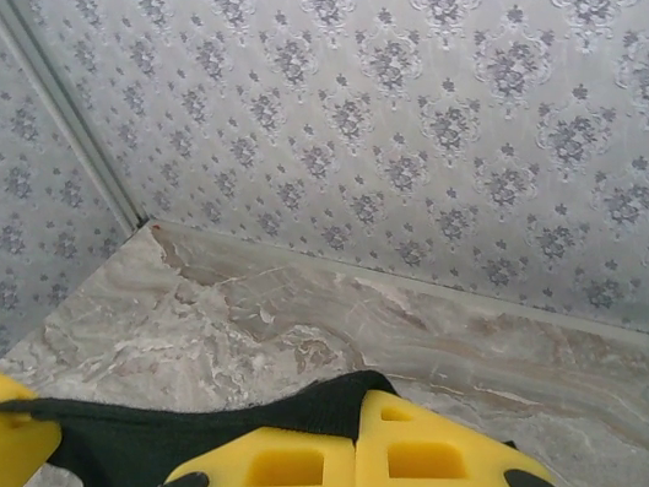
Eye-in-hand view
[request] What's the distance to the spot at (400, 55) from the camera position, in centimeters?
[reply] 45.2 cm
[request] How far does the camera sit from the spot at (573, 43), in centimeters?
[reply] 37.2 cm
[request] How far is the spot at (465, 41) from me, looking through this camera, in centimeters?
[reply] 41.3 cm
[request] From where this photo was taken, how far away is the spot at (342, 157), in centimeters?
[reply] 57.7 cm
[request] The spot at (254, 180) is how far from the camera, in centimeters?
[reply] 68.7 cm
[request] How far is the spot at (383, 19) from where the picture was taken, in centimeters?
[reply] 43.6 cm
